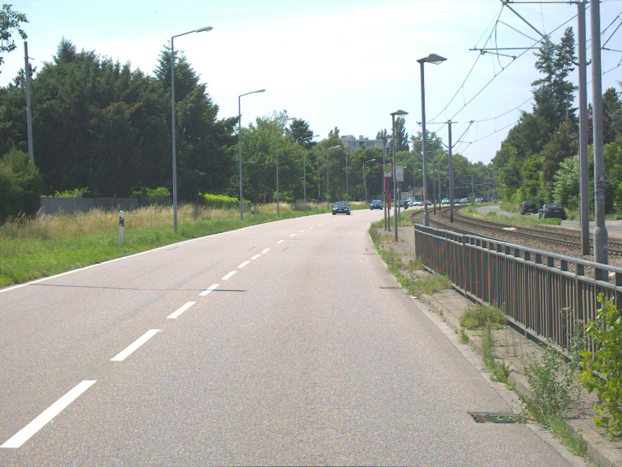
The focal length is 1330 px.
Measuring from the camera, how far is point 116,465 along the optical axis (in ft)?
24.9

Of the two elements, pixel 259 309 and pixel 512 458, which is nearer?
pixel 512 458

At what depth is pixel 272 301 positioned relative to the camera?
1934 cm

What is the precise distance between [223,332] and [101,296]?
561 cm

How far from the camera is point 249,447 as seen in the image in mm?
8215

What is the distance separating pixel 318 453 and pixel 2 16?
4271cm

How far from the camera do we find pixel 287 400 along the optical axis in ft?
33.3

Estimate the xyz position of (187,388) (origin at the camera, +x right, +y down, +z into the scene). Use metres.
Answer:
(-0.99, 1.23, 10.63)

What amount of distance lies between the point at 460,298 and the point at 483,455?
1097cm

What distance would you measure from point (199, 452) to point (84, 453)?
68cm

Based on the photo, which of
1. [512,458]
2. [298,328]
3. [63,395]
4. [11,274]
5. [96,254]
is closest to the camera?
[512,458]

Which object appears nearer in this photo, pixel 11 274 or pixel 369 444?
pixel 369 444

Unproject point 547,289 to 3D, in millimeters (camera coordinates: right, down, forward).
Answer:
(2316, 545, 13046)

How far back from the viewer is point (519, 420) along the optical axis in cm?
946

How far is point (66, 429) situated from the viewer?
8.73 meters

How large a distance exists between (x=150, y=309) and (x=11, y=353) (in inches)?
199

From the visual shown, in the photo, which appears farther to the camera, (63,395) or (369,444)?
(63,395)

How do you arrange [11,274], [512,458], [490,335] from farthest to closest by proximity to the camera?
[11,274], [490,335], [512,458]

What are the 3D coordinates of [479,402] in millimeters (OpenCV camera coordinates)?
(1271, 1270, 10089)

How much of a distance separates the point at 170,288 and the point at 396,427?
13313 mm

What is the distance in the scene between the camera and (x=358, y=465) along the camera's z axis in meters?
7.66

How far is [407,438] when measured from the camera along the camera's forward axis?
8.60m

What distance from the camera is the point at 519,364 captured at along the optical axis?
11.5 metres
